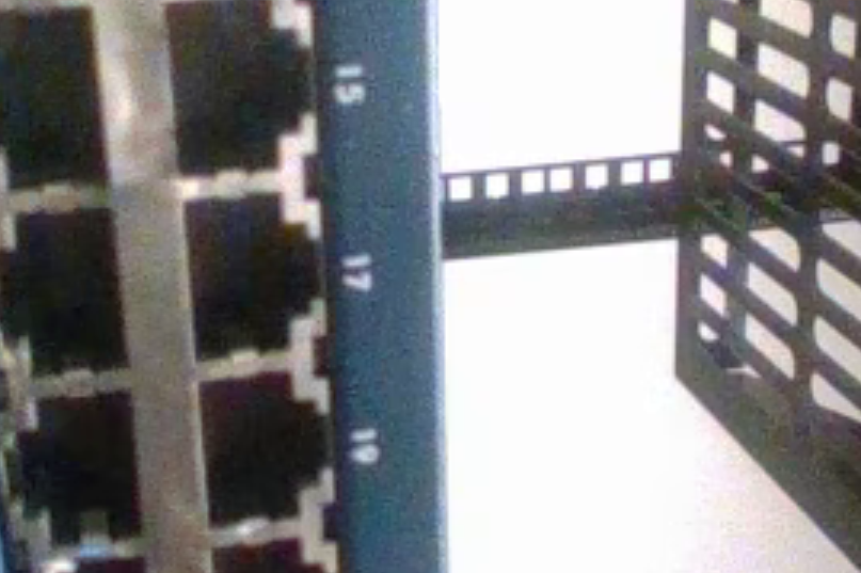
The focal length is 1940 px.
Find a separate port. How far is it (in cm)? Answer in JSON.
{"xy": [254, 273], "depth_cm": 14.8}
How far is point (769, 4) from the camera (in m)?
0.56
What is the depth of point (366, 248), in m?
0.15
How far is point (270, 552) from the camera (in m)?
0.16
